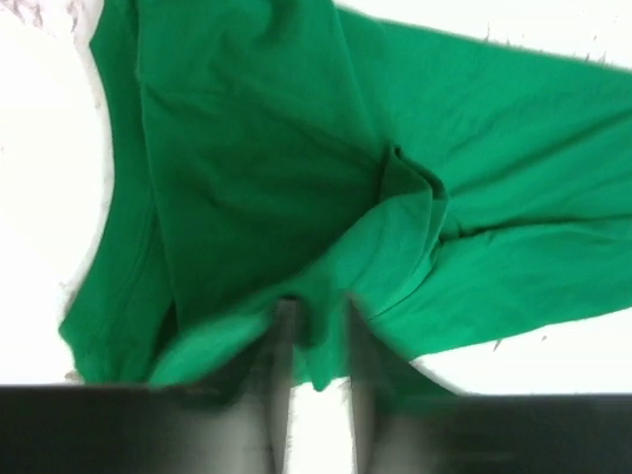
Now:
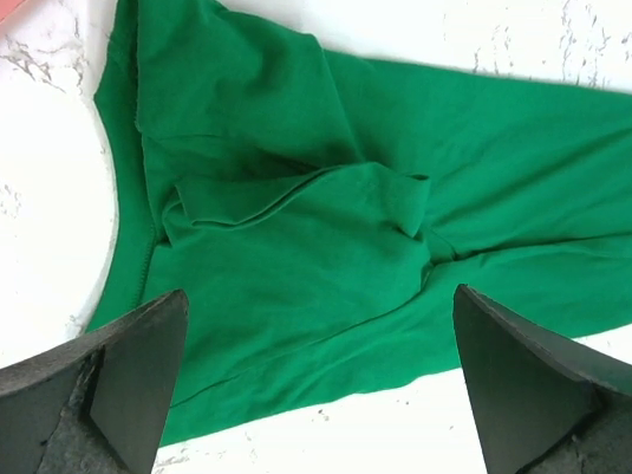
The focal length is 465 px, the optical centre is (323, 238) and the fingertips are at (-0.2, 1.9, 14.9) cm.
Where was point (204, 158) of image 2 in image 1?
[206, 114]
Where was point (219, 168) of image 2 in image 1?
[221, 125]
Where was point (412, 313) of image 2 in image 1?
[421, 294]
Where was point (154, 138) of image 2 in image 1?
[154, 90]
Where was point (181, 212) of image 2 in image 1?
[182, 172]
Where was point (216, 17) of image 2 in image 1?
out of view
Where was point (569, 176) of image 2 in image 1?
[577, 154]
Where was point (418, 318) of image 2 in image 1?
[426, 299]
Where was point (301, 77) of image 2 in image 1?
[312, 33]
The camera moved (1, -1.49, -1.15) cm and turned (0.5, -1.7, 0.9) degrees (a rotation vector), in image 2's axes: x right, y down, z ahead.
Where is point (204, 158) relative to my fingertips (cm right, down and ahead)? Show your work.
In image 1: (206, 114)
Lens distortion: small
With the camera's turn undone = (206, 114) rotated by (-0.5, 1.7, -0.9) degrees = (219, 121)
Parallax in y = 121 - 158 = -37 px
Pixels from centre = 121 - 238 = -117 px
Depth = (focal length · move down - pixels from centre · move ahead) / parallax = (465 · (-1.49) - (-117) · (-1.15)) / (-37) = (-692.85 - 134.55) / (-37) = -827.4 / (-37) = 22.4 cm
Right of the camera = (x - centre x) · depth / focal length = (204 - 323) · 22.4 / 465 = -5.7 cm
Down from the camera = (y - centre y) · depth / focal length = (158 - 238) · 22.4 / 465 = -3.9 cm
Offset = (right, down, depth) - fingertips = (-5.7, -3.9, 22.4) - (-0.2, 1.9, 14.9) = (-5.5, -5.8, 7.5) cm
Between the fingers? no
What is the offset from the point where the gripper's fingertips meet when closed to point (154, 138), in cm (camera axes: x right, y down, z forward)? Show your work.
In image 1: (154, 90)
Lens distortion: small
With the camera's turn undone = (154, 90) rotated by (-0.5, 1.7, -0.9) degrees = (168, 98)
Parallax in y = 98 - 138 = -40 px
Pixels from centre = 98 - 238 = -140 px
Depth = (focal length · move down - pixels from centre · move ahead) / parallax = (465 · (-1.49) - (-140) · (-1.15)) / (-40) = (-692.85 - 161) / (-40) = -853.85 / (-40) = 21.3 cm
Right of the camera = (x - centre x) · depth / focal length = (154 - 323) · 21.3 / 465 = -7.7 cm
Down from the camera = (y - centre y) · depth / focal length = (138 - 238) · 21.3 / 465 = -4.6 cm
Offset = (right, down, depth) - fingertips = (-7.7, -4.6, 21.3) - (-0.2, 1.9, 14.9) = (-7.5, -6.5, 6.4) cm
Between the fingers? no
